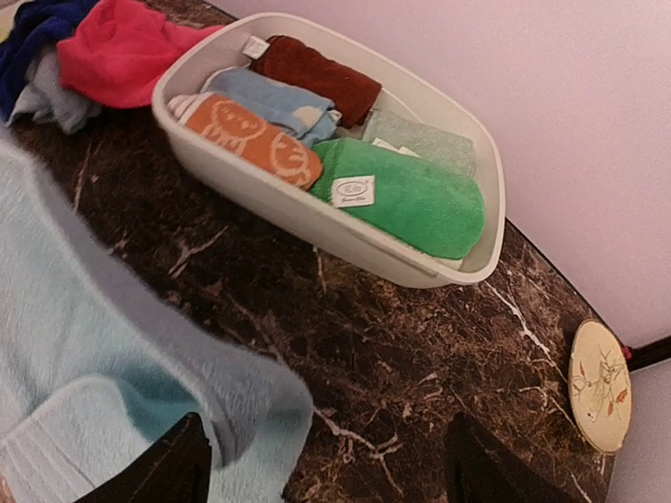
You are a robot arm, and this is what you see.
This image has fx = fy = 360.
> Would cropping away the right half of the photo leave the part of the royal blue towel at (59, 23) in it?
Yes
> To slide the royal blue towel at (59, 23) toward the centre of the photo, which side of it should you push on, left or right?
Left
